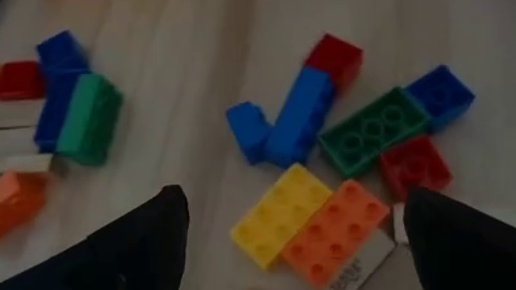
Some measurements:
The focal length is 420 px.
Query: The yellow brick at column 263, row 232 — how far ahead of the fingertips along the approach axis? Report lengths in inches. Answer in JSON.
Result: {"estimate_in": 5.0}
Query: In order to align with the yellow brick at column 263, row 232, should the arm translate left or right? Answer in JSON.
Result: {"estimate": "left"}
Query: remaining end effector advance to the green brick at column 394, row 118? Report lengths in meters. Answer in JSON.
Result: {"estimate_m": 0.165}
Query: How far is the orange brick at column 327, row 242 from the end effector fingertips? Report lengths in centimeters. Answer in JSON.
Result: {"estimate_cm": 14.7}
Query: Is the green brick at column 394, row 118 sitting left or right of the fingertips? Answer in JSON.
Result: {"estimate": "right"}
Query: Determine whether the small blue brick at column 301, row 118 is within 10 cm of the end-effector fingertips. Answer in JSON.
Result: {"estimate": false}
